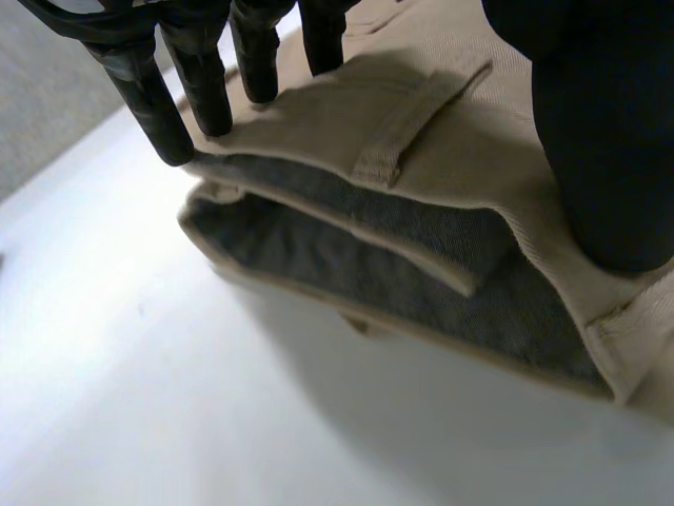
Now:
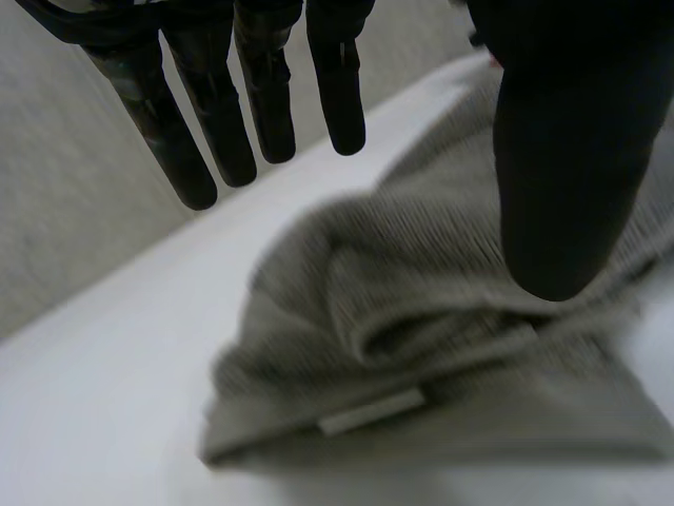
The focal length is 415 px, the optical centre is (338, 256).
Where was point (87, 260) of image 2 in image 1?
[38, 138]
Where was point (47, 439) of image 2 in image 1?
[20, 290]
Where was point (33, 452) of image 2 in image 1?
[9, 302]
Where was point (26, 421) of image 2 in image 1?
[0, 281]
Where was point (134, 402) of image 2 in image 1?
[93, 249]
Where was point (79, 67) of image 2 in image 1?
out of view
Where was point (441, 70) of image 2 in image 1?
out of view
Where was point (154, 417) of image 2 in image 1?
[112, 258]
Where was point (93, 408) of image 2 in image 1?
[57, 261]
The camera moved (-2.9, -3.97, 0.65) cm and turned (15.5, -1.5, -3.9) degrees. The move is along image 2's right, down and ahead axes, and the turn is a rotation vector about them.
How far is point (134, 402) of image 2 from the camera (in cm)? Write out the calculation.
In image 1: (93, 249)
Lens distortion: small
Corrected for the turn = (93, 249) rotated by (-15.5, 1.5, 3.9) degrees = (98, 346)
Shift in y = 346 − 402 = -56 px
Pixels from centre = 346 − 256 = 90 px
Depth = (focal length × move down − pixels from centre × move ahead) / shift = (415 × (-3.97) − 90 × 0.65) / (-56) = (-1647.55 − 58.5) / (-56) = -1706.05 / (-56) = 30.5 cm
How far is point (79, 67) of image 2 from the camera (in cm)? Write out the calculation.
In image 1: out of view, so can't triangulate
Depth ≈ 56.7 cm
